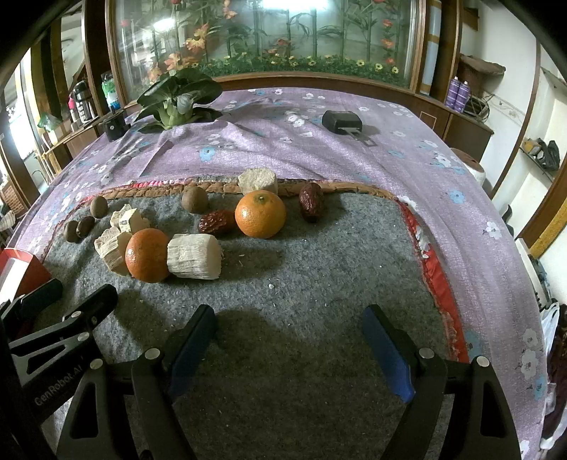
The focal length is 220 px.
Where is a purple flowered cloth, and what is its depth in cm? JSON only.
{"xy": [272, 128], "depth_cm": 27.7}
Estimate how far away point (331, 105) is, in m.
0.374
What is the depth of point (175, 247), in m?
0.115
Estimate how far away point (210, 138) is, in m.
0.271
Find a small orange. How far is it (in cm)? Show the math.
Location: (260, 211)
Edge pixels: (235, 214), (285, 214)
Apparent size = 285 - 235 = 50 px
True size ≈ 3.3 cm
Depth = focal length · true size / apparent size = 220 · 3.3 / 50 = 14.5 cm
